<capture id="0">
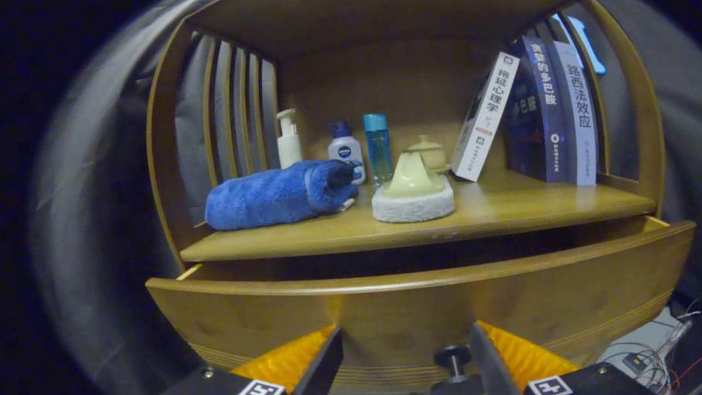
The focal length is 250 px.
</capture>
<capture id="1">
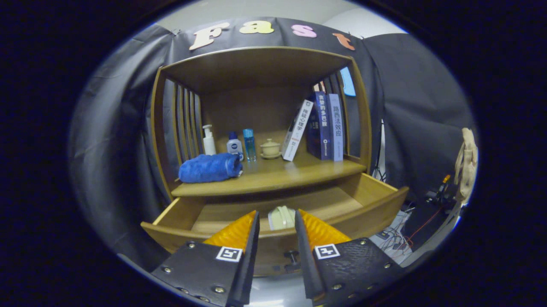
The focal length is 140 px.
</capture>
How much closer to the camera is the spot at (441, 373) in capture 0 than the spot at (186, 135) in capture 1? 11.3 inches
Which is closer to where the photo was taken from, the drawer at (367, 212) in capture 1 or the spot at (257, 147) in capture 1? the drawer at (367, 212) in capture 1
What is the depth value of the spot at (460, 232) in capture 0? 6.8 inches
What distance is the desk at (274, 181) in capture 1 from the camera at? 12.9 inches
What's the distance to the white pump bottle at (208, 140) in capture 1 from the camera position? 19.8 inches
